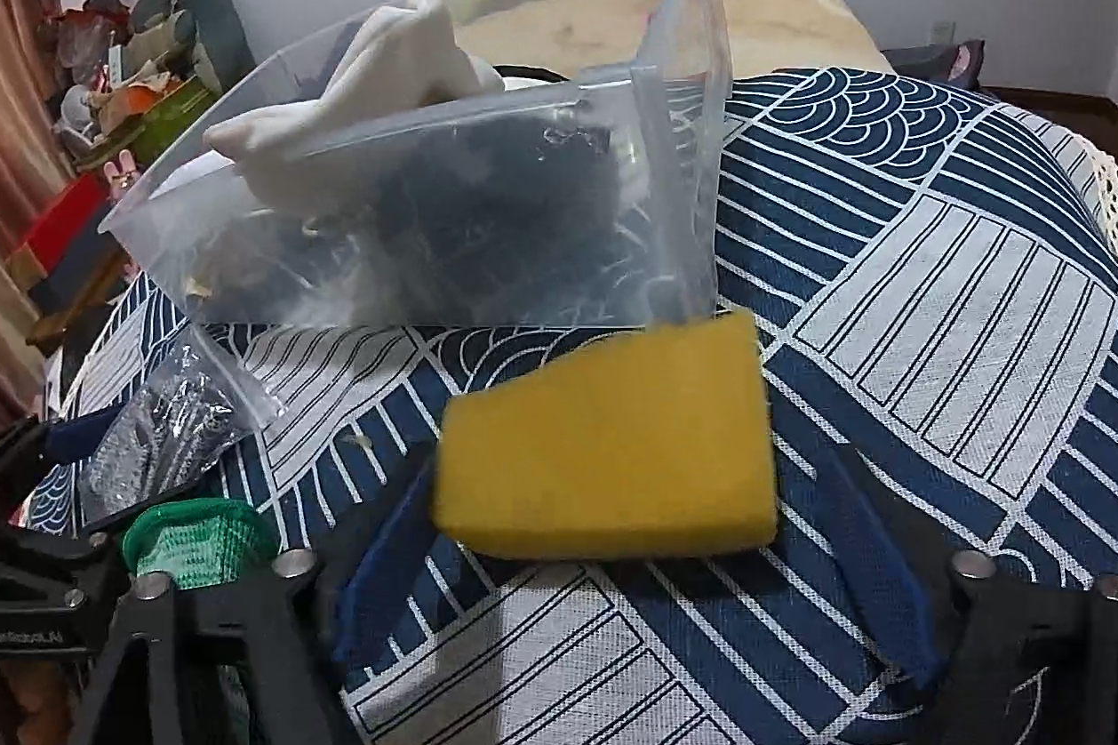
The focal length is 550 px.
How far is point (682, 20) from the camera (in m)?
0.108
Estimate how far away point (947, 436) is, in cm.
10.8
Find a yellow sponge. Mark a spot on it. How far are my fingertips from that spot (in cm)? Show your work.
Where the fingertips would meet: at (634, 465), depth ~ 12.9 cm
Yellow sponge: at (608, 444), depth ~ 10.1 cm
Ahead = object depth - fingertip depth = 10.1 - 12.9 = -2.8 cm
Right of the fingertips ~ -0.5 cm
Down from the fingertips ~ -1.2 cm
Straight-line distance = sqrt(ahead**2 + right**2 + down**2) = sqrt((-2.8)**2 + (-0.5)**2 + (-1.2)**2) = 3.1 cm
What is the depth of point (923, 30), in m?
1.332
